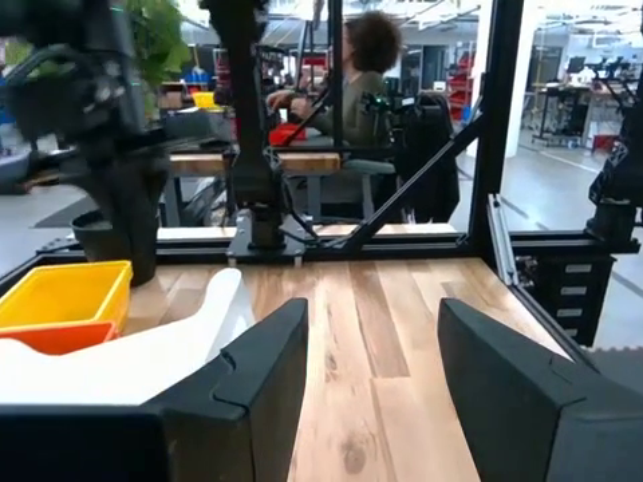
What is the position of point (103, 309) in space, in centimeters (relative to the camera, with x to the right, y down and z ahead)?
(-22.0, 7.0, 44.6)

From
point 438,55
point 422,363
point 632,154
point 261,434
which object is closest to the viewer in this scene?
point 261,434

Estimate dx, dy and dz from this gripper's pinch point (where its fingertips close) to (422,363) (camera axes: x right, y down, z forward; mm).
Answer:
(95, 113, 358)

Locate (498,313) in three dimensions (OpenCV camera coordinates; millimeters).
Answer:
(234, 96, 560)

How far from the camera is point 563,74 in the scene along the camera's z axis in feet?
15.418

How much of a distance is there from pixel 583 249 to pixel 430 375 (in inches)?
18.04

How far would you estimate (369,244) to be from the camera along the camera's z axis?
757 mm

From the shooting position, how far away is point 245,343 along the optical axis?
79 millimetres

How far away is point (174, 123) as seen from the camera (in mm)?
370

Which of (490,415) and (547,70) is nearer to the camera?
(490,415)

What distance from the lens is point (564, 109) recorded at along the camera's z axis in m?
4.801

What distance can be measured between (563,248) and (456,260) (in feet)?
0.628

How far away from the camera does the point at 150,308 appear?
1.952 feet

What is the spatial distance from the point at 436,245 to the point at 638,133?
0.354 meters

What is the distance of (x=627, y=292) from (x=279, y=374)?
115.25 inches

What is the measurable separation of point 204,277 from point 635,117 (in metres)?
0.707

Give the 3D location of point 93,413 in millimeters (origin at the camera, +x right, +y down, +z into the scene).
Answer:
(-18, 13, 34)

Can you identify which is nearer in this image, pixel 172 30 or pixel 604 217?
pixel 172 30

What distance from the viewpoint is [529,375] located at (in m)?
0.065

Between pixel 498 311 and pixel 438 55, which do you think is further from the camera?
pixel 438 55

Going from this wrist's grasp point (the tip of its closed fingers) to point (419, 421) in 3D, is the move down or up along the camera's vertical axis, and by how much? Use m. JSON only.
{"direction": "down", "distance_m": 0.144}

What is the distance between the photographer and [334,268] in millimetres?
705

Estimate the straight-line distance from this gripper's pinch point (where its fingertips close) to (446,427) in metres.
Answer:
0.321

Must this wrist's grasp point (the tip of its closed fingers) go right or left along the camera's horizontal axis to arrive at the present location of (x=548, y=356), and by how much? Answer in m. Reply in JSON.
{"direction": "right", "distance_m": 0.024}

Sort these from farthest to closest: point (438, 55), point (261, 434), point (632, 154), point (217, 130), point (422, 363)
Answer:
point (438, 55), point (632, 154), point (422, 363), point (217, 130), point (261, 434)

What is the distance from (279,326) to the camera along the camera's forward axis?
0.087m

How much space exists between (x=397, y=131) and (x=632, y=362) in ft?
4.364
